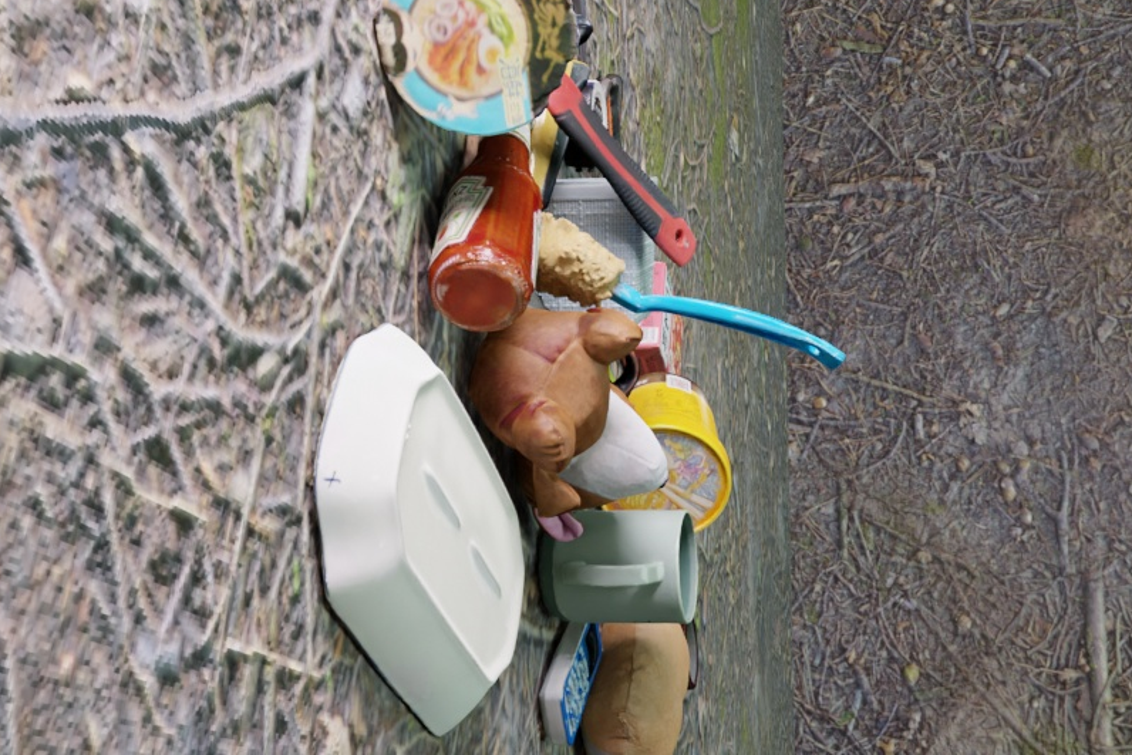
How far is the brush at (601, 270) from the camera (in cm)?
89.5
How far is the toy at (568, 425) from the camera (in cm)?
87.1
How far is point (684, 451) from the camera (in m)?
1.109
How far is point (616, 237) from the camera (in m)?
0.952
